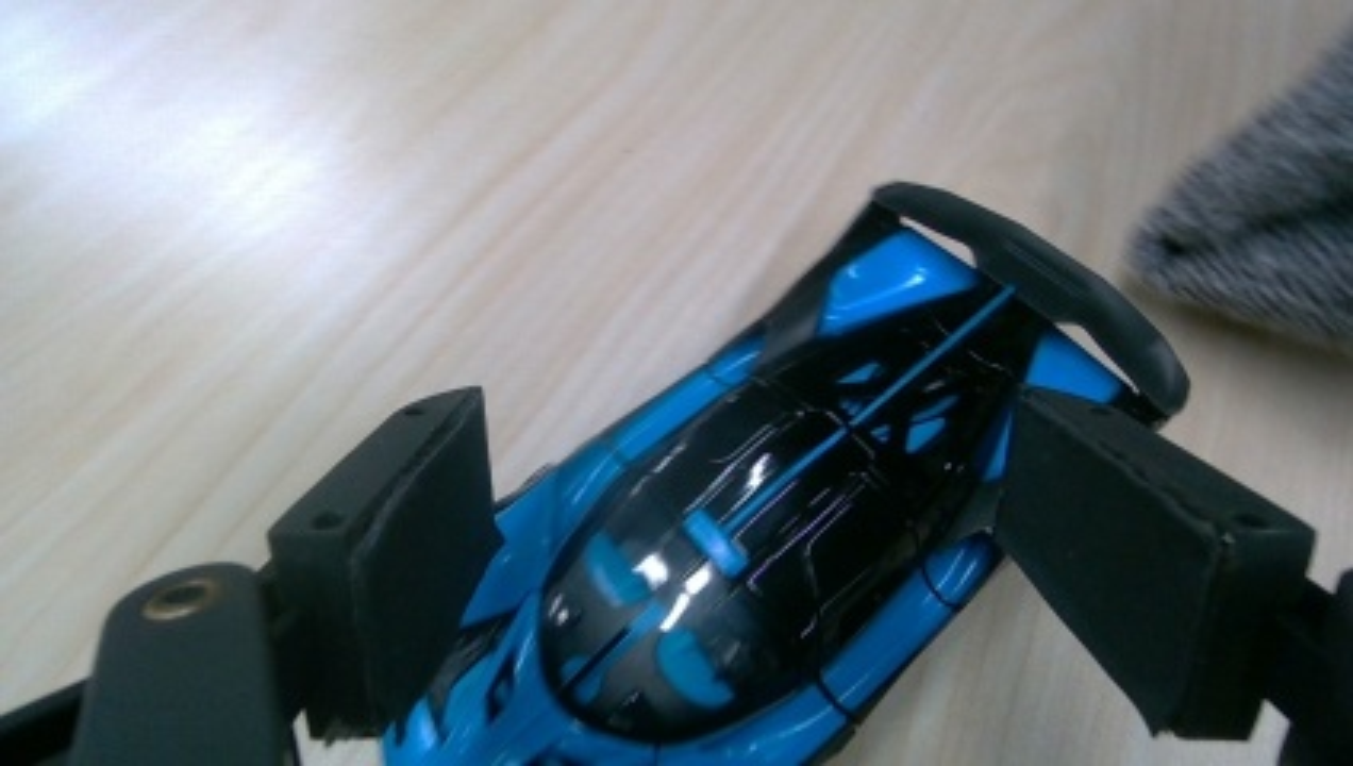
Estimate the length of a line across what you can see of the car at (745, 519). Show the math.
Physical span ≈ 6.4 cm
Endpoints: (636, 410), (898, 672)
Apparent span = √((898 − 636)² + (672 − 410)²) = 371 px
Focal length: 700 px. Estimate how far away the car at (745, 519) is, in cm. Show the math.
Depth = focal length × physical span / apparent span = 700 × 6.4 / 371 = 12.1 cm
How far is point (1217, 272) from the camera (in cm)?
15.0
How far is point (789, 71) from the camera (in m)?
0.210
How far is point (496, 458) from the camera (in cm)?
15.0
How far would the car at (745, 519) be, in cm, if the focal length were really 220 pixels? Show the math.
Depth = focal length × physical span / apparent span = 220 × 6.4 / 371 = 3.8 cm
